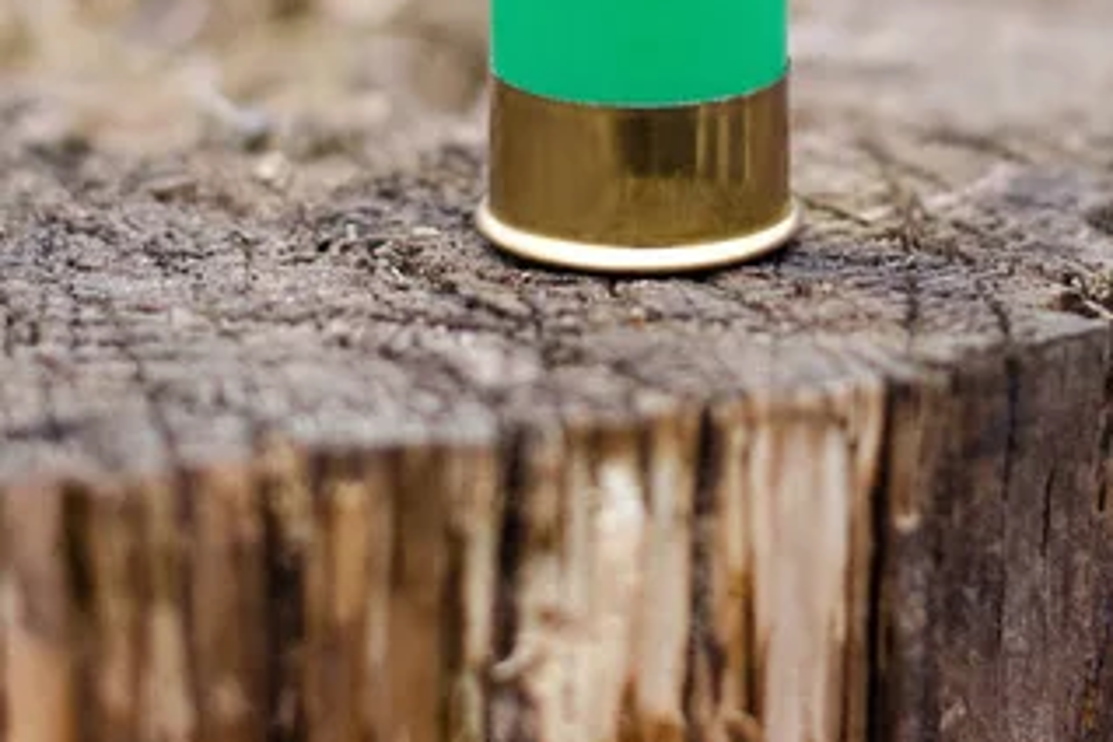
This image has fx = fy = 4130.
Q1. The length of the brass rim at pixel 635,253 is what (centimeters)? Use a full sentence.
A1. Along its longest axis, the brass rim at pixel 635,253 measures 2 centimeters.

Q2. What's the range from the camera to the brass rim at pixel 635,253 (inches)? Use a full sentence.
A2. The z-distance from the camera to the brass rim at pixel 635,253 is 12 inches.

